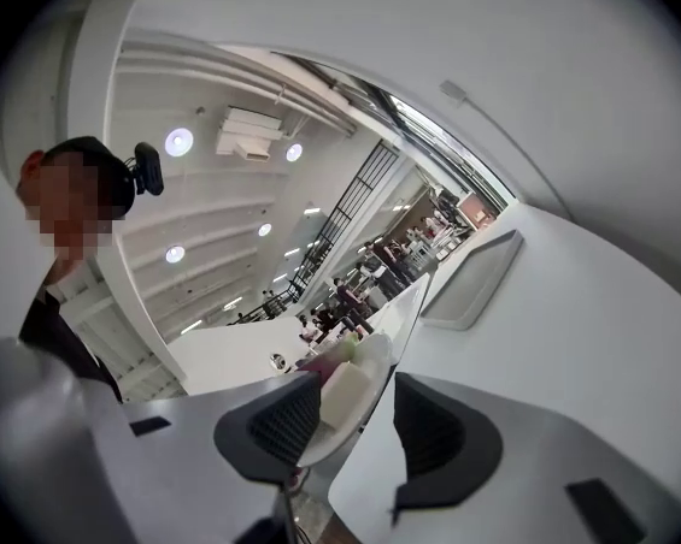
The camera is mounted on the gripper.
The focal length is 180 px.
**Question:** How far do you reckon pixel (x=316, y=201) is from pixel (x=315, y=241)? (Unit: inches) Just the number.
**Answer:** 53

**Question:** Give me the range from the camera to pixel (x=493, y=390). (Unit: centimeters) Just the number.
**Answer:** 18

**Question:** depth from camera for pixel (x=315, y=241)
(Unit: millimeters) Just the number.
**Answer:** 6327

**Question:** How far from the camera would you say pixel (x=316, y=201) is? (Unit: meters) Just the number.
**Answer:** 5.85

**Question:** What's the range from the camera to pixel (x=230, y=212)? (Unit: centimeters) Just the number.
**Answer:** 500

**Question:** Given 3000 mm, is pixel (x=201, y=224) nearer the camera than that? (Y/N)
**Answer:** N

